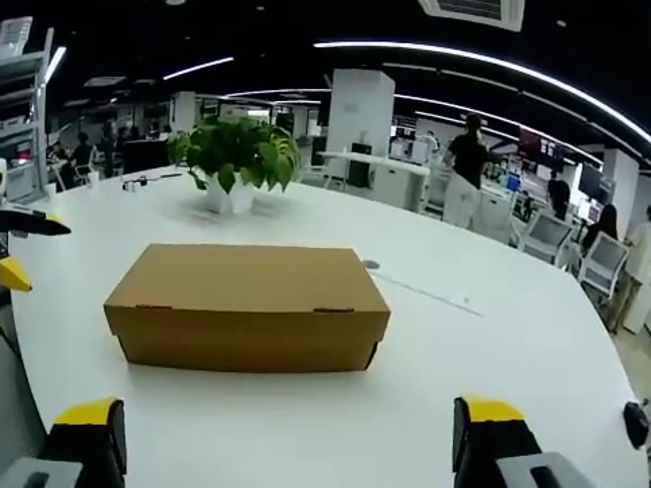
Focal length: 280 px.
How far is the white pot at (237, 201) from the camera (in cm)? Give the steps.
True size ≈ 14.1 cm
Edge pixels: (206, 193), (254, 193)
Size in the image = 254 - 206 = 48 px
Distance = focal length × true size / size in the image = 280 × 14.1 / 48 = 82.2 cm
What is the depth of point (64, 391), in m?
0.236
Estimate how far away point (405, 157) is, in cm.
482.7
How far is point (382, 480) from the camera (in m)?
0.197
